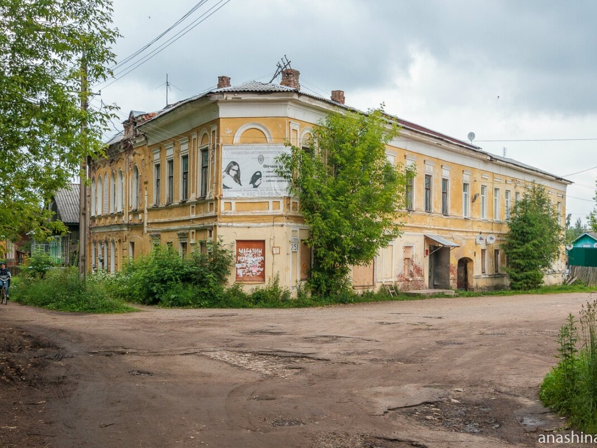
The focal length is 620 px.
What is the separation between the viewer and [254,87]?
23653 millimetres

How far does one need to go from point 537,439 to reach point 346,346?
19.4 feet

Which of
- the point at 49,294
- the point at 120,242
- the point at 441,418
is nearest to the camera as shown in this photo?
the point at 441,418

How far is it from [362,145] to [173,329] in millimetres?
11077

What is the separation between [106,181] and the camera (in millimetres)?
36140

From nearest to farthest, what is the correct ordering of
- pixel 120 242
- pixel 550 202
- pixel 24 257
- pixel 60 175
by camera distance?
pixel 60 175 < pixel 24 257 < pixel 120 242 < pixel 550 202

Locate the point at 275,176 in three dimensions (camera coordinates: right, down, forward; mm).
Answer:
(-843, -1742, 22781)

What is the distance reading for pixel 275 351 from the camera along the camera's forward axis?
1105cm

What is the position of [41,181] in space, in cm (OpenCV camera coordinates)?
(-554, -91, 1340)

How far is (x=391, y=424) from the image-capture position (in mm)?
6521

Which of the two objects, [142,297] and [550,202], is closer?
[142,297]

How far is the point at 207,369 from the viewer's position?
375 inches

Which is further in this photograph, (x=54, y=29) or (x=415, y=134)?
(x=415, y=134)

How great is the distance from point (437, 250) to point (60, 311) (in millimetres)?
19241

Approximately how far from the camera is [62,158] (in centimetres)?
1302

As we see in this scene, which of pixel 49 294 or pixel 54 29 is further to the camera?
pixel 49 294

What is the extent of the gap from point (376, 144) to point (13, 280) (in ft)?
58.5

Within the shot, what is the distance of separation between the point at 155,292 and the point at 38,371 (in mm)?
12724

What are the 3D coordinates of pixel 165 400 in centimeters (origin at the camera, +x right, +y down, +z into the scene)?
(-160, 211, 744)

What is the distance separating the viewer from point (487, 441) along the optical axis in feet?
19.6

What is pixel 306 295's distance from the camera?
23.1 metres

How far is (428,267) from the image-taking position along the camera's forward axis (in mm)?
31311

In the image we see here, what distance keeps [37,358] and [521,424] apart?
25.8ft
